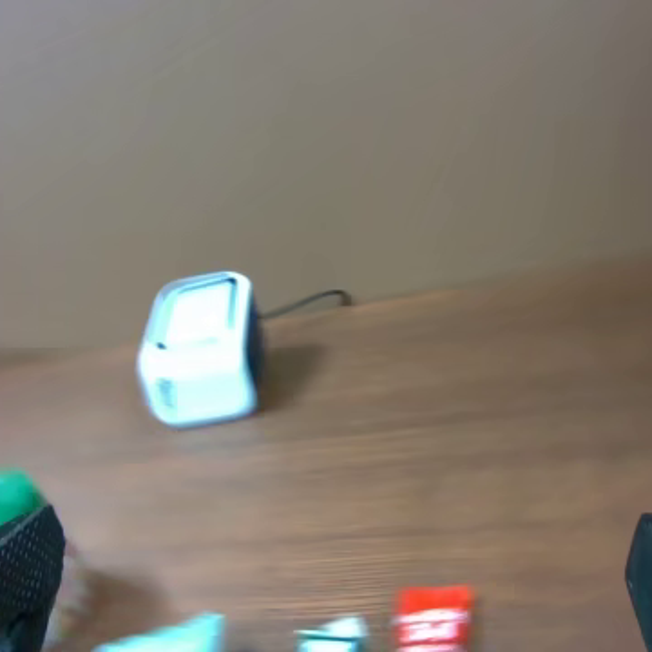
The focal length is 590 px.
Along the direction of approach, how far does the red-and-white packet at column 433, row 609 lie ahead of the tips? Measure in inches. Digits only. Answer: 4.9
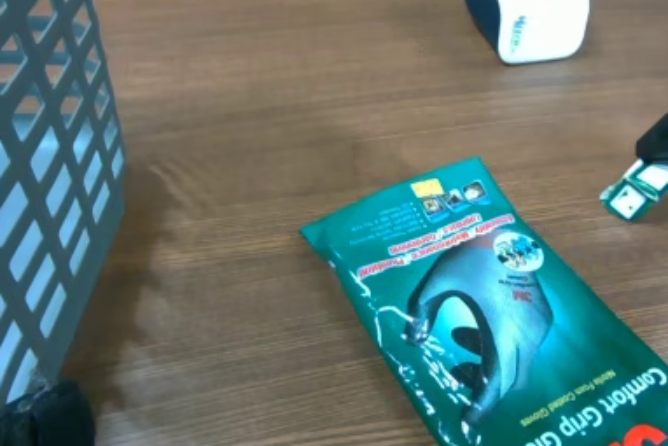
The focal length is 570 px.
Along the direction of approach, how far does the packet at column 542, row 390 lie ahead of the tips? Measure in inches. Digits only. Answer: 5.8
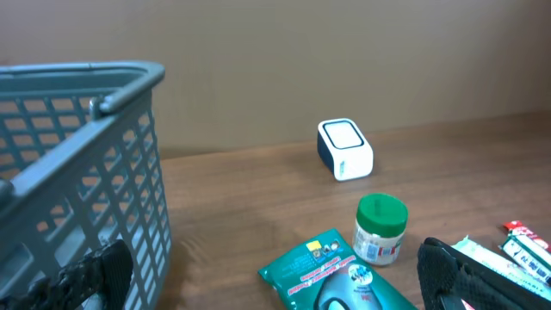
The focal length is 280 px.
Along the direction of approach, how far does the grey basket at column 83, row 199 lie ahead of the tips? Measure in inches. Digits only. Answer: 3.3
